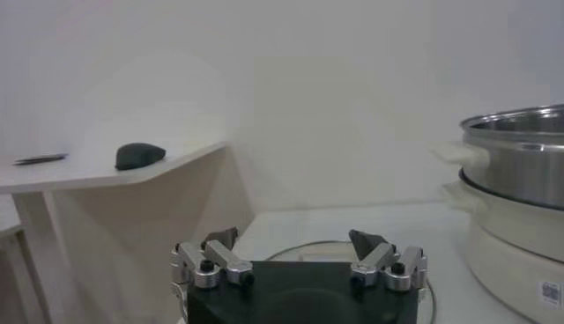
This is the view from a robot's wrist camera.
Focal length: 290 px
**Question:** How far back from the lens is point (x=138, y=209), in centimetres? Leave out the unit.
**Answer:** 91.1

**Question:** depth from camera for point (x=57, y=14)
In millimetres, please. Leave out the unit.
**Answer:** 792

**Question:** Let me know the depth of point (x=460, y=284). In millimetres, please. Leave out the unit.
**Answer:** 407

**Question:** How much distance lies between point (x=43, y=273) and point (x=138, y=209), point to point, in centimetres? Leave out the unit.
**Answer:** 40.7

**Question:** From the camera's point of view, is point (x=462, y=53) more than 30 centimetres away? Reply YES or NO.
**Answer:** YES.

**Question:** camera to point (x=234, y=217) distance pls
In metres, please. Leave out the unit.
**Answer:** 0.836

